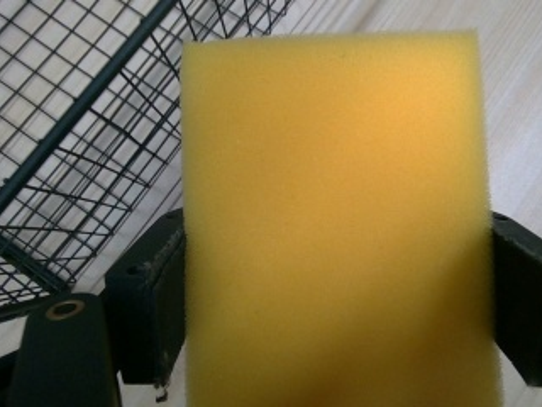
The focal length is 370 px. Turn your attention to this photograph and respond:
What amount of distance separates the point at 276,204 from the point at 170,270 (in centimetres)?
2.6

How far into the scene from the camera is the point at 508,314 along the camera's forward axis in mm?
75

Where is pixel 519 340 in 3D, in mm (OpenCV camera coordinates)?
(51, 28, 72)

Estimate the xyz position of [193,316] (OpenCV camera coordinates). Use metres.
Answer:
(-0.017, 0.025, 0.083)

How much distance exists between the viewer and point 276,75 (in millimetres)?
81

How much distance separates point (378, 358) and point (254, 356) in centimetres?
2.7

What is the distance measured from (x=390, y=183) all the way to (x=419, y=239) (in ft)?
0.045

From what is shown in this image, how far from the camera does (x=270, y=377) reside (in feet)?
0.261

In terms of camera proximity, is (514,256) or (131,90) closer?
(514,256)

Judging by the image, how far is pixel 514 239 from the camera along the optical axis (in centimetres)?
7.4

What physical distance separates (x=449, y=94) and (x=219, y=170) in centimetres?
5.3

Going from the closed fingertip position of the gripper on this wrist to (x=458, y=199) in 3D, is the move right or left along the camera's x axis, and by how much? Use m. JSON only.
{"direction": "right", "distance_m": 0.023}

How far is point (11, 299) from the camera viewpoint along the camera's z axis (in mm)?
159

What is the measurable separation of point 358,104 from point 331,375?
59 millimetres

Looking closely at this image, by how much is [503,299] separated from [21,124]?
203mm

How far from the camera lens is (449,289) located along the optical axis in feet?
0.253

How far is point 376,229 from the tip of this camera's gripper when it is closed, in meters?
0.035

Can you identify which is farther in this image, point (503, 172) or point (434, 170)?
point (503, 172)

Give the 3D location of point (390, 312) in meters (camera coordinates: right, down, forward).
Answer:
(0.026, 0.024, 0.077)

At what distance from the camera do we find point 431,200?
7.7 cm

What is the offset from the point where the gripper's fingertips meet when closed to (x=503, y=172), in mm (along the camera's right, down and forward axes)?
(95, -23, 57)

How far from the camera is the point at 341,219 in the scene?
79 mm

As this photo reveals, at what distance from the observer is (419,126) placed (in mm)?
78

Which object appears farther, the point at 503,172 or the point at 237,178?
the point at 503,172

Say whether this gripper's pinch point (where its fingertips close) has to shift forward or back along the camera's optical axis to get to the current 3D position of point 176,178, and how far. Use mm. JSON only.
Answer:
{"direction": "forward", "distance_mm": 62}
